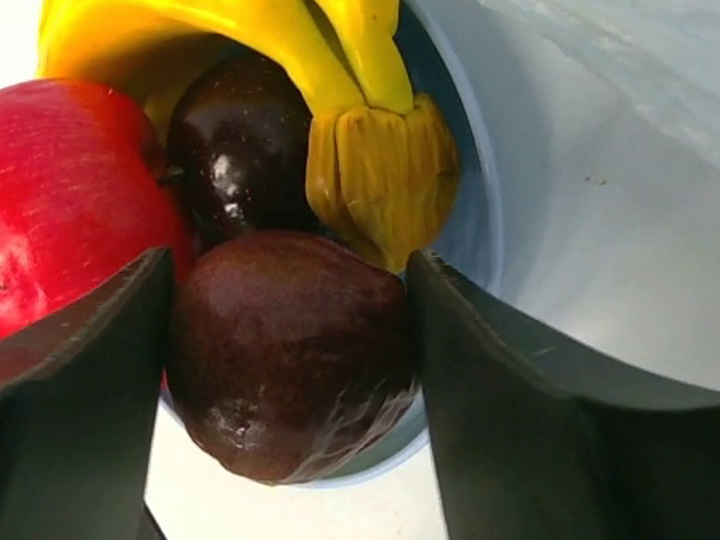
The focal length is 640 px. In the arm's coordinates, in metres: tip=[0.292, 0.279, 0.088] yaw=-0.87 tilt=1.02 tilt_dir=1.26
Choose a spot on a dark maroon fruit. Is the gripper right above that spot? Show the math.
Dark maroon fruit: at (290, 354)
Where the gripper would land: (285, 248)
Offset right in the image ≈ 0.023 m
Offset up in the image ≈ -0.013 m
Image right, in the arm's axes = (cos(yaw), sin(yaw)) = (cos(-0.87), sin(-0.87)) = (0.645, -0.764)
Image up, in the arm's axes = (-sin(yaw), cos(yaw)) = (0.764, 0.645)
Move = offset right × image right + offset up × image up = 0.023 × (0.645, -0.764) + (-0.013) × (0.764, 0.645) = (0.005, -0.026) m
Target = tip + move = (0.292, 0.279) + (0.005, -0.026) = (0.297, 0.253) m
Distance to move = √(0.005² + (-0.026)²) = 0.026 m
Lined up (within 0.02 m)? 0.026 ≥ 0.02, so no
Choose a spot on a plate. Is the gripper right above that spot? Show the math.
Plate: at (466, 169)
Where the gripper would land: (285, 248)
Offset right in the image ≈ 0.020 m
Offset up in the image ≈ 0.016 m
Image right, in the arm's axes = (cos(yaw), sin(yaw)) = (cos(-0.87), sin(-0.87)) = (0.645, -0.764)
Image up, in the arm's axes = (-sin(yaw), cos(yaw)) = (0.764, 0.645)
Move = offset right × image right + offset up × image up = 0.020 × (0.645, -0.764) + 0.016 × (0.764, 0.645) = (0.025, -0.005) m
Target = tip + move = (0.292, 0.279) + (0.025, -0.005) = (0.317, 0.274) m
Distance to move = √(0.025² + (-0.005)²) = 0.025 m
Lined up (within 0.02 m)? 0.025 ≥ 0.02, so no
